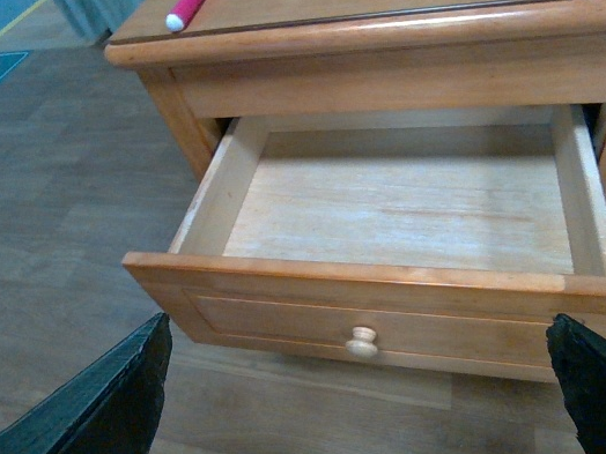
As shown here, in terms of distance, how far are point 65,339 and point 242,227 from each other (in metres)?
0.554

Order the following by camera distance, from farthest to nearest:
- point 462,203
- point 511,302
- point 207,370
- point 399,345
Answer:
point 207,370 → point 462,203 → point 399,345 → point 511,302

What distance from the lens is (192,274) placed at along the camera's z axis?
13.59 inches

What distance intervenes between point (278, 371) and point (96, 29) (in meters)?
1.505

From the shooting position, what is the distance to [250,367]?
2.362ft

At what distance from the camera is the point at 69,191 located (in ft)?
3.698

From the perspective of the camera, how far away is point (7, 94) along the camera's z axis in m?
1.542

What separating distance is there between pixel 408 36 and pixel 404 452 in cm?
50.7

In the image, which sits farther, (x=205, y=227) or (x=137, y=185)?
(x=137, y=185)

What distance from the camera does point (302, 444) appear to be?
631 millimetres

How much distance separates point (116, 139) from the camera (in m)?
1.221

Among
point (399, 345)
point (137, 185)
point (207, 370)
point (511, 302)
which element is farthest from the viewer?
point (137, 185)

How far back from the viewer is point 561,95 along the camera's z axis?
1.168 feet

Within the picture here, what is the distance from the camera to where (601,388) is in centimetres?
8.2

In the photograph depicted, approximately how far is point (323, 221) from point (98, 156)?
91.9 cm

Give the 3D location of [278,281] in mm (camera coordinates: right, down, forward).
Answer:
(-17, 38, 321)

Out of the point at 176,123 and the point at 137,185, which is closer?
the point at 176,123

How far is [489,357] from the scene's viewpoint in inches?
13.49

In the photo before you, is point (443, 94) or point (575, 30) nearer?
point (575, 30)

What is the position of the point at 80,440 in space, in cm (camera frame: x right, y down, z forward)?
(-3.2, 3.1, 6.8)

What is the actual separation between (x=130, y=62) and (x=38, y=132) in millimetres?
1115

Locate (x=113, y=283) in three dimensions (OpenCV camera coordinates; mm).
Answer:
(-369, 111, 907)

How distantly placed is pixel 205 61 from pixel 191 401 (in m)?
0.523
